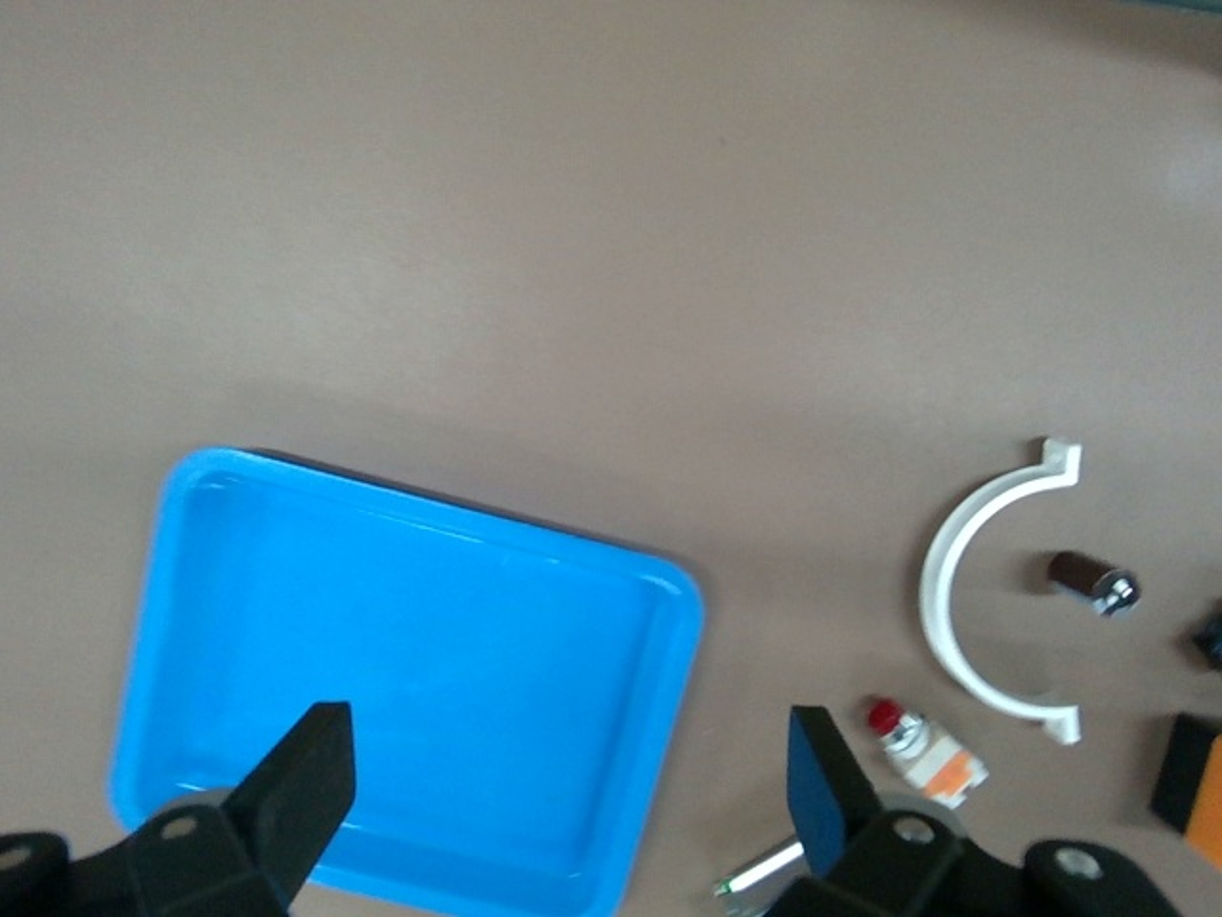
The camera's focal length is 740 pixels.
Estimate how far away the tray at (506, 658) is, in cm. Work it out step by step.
True size ≈ 33.4 cm
Edges: (137, 627), (660, 765)
Size in pixels = √((660 − 137)² + (765 − 627)²) = 541 px
Distance = focal length × true size ÷ size in pixels = 740 × 33.4 ÷ 541 = 45.7 cm
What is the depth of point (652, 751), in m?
0.465
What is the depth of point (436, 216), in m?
0.446
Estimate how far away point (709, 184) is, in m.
0.448
